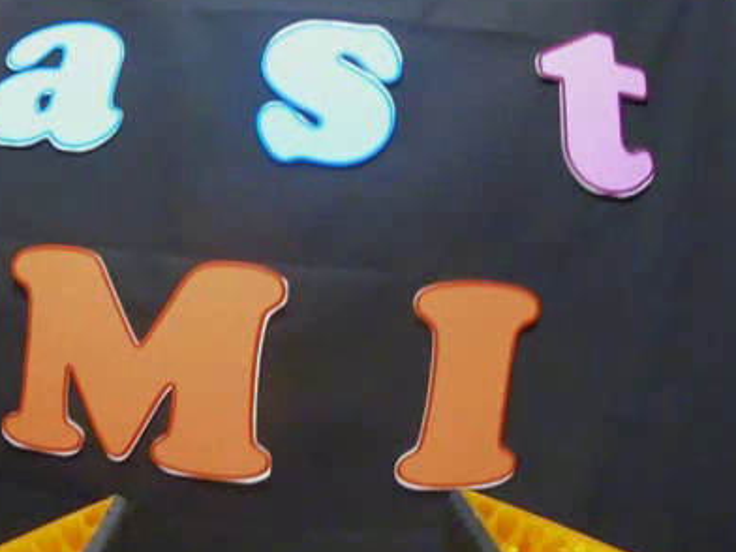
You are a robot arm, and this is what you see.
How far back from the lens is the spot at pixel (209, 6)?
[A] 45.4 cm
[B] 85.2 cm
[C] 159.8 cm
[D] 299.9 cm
[B] 85.2 cm
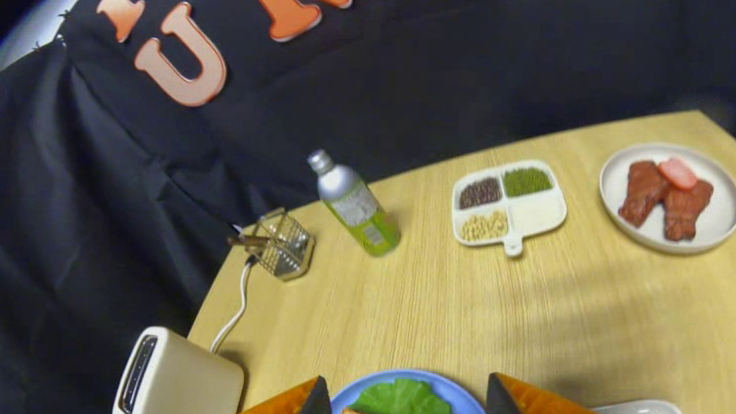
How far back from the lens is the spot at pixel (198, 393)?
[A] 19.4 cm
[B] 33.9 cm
[B] 33.9 cm
